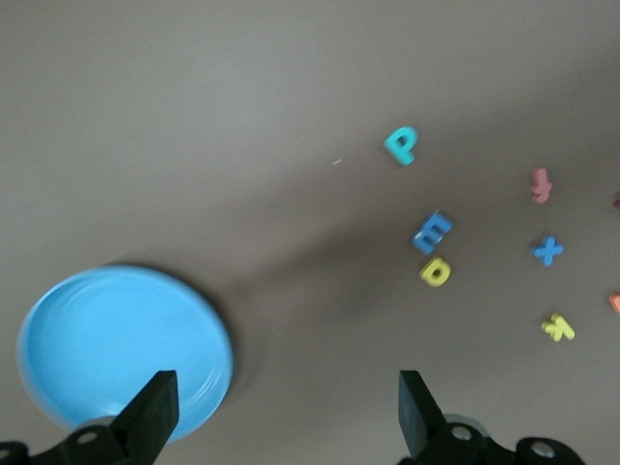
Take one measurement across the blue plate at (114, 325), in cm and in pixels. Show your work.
Real size ≈ 19.7 cm
Opposite edges: (19, 338), (232, 362)
Size in the image = √((232 - 19)² + (362 - 338)²) = 214 px
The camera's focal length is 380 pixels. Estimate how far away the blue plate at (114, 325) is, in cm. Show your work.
Distance = focal length × real size / size in the image = 380 × 19.7 / 214 = 35.0 cm
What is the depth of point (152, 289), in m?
0.358
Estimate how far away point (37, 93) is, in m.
0.319
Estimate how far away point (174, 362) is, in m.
0.384
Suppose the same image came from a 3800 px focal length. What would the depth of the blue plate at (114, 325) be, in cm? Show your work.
Distance = focal length × real size / size in the image = 3800 × 19.7 / 214 = 349.8 cm
